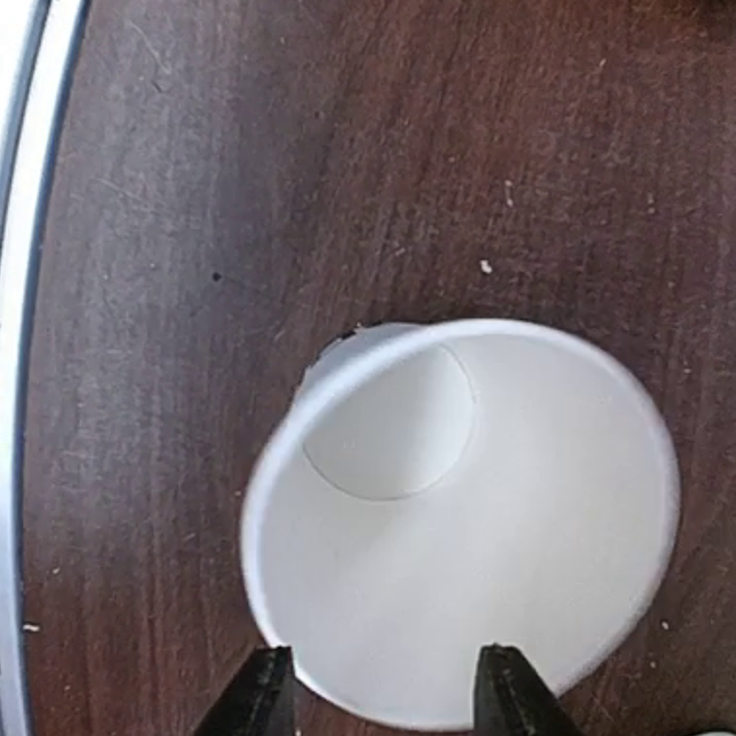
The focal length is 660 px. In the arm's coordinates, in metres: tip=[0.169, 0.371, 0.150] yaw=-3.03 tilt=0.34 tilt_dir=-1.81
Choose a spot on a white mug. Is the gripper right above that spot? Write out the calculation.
White mug: at (467, 480)
Spot straight below the gripper: (337, 454)
Gap right in the image ≈ 0.041 m
Gap up in the image ≈ -0.007 m
Image right, in the arm's axes = (cos(yaw), sin(yaw)) = (cos(-3.03), sin(-3.03)) = (-0.994, -0.111)
Image up, in the arm's axes = (-sin(yaw), cos(yaw)) = (0.111, -0.994)
Move = gap right × image right + gap up × image up = 0.041 × (-0.994, -0.111) + (-0.007) × (0.111, -0.994) = (-0.042, 0.002) m
Target = tip + move = (0.169, 0.371) + (-0.042, 0.002) = (0.127, 0.373) m
Length of the move = √((-0.042)² + 0.002²) = 0.042 m
Lined up (within 0.02 m)? 0.042 ≥ 0.02, so no
